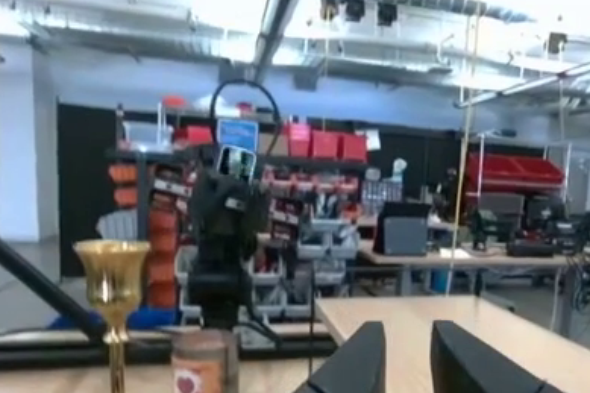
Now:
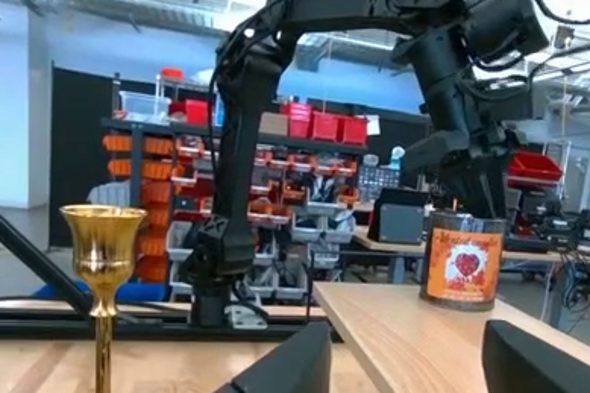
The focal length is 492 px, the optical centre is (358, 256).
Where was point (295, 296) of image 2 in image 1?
[303, 313]
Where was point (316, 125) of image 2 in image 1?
[316, 144]
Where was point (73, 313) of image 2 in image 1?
[87, 342]
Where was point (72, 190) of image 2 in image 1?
[80, 220]
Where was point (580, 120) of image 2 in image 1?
[579, 122]
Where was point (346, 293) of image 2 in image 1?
[348, 308]
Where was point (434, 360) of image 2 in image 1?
hidden
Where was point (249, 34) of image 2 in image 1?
moved
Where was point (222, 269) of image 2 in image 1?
[229, 293]
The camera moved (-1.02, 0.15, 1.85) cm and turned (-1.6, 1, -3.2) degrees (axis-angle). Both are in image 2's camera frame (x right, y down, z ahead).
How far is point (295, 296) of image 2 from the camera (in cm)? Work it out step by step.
Same point in image 1: (303, 313)
Lens distortion: small
Corrected for the turn = (303, 313) rotated by (1.6, -1, 3.2) degrees = (292, 296)
Disparity in x = 292 - 295 = -3 px, too small to triangulate
Depth by eye ≈ 244.7 cm
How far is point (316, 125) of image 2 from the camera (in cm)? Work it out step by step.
Same point in image 1: (316, 144)
Lens distortion: small
Corrected for the turn = (316, 144) rotated by (1.6, -1, 3.2) degrees = (314, 127)
Disparity in x = 314 - 316 = -2 px, too small to triangulate
Depth by eye ≈ 232.6 cm
